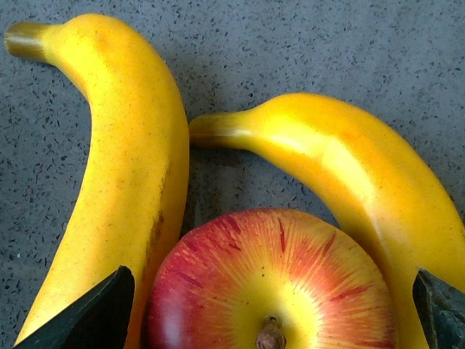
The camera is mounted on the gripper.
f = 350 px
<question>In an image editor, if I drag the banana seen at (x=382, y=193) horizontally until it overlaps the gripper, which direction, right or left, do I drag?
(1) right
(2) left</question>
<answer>(2) left</answer>
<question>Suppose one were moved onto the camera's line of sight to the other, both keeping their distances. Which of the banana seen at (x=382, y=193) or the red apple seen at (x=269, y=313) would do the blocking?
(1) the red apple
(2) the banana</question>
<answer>(1) the red apple</answer>
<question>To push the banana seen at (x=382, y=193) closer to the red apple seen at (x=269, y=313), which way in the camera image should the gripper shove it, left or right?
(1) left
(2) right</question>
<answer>(1) left</answer>
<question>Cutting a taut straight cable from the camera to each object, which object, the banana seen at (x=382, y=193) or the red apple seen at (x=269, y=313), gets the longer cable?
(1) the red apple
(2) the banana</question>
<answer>(2) the banana</answer>
